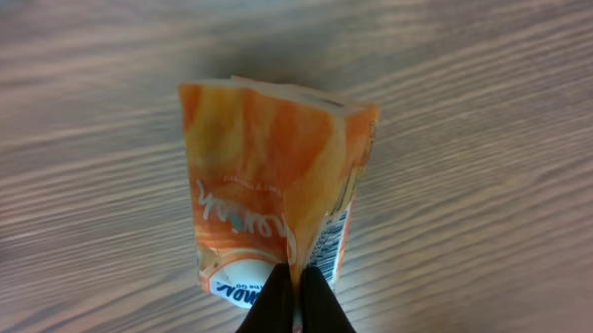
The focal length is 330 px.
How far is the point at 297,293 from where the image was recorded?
0.084 m

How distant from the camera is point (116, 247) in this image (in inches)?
7.21

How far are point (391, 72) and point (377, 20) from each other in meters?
0.026

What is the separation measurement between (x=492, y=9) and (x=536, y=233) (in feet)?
0.480

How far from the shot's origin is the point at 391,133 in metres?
0.176

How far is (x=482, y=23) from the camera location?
16.1cm

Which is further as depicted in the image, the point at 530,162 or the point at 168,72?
the point at 530,162

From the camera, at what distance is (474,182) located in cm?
19.3

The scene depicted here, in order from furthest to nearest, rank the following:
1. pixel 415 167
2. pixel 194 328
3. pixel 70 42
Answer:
pixel 194 328
pixel 415 167
pixel 70 42

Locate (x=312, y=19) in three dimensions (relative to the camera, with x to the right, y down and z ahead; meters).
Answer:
(0.008, -0.069, 0.152)

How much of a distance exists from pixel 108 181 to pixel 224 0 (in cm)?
10.8

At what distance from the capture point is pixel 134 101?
0.516ft

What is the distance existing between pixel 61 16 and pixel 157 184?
3.39 inches

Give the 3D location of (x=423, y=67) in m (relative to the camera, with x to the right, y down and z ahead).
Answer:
(0.065, -0.051, 0.165)

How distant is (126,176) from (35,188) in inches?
1.79

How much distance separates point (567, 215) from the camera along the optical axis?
0.209 metres

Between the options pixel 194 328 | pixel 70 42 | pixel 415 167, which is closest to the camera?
pixel 70 42

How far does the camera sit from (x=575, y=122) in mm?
186

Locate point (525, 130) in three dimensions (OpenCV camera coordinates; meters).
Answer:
(0.132, -0.021, 0.184)

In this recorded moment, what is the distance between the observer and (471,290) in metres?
0.222

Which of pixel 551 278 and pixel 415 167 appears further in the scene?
pixel 551 278

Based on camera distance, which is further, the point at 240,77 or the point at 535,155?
the point at 535,155

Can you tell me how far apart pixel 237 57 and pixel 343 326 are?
130mm
